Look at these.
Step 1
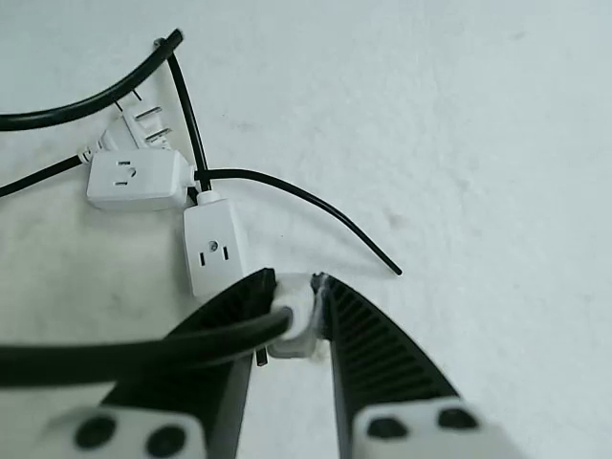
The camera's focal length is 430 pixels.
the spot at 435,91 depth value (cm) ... 27.0
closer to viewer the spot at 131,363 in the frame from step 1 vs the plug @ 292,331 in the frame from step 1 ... spot at 131,363 in the frame from step 1
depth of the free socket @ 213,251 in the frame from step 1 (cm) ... 21.4
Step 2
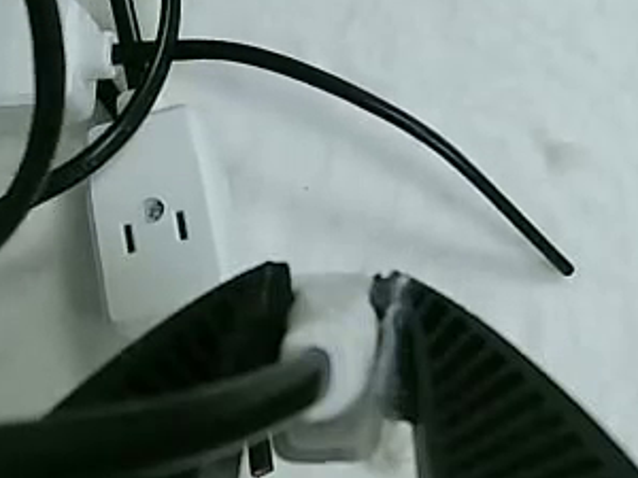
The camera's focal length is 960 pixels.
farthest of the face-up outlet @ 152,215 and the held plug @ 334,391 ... face-up outlet
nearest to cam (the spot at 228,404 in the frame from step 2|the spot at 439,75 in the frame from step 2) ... spot at 228,404 in the frame from step 2
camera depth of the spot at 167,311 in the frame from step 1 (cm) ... 22.5
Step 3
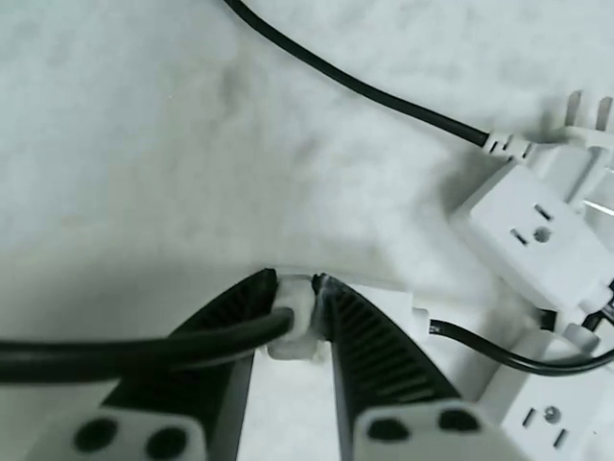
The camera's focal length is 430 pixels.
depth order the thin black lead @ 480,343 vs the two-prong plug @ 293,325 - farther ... thin black lead
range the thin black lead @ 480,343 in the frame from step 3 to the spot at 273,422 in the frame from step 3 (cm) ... 8.0
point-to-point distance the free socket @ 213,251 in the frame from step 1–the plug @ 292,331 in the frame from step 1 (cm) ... 10.4
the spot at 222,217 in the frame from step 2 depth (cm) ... 21.9
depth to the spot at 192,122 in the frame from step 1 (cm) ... 25.6
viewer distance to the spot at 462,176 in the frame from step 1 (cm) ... 25.0
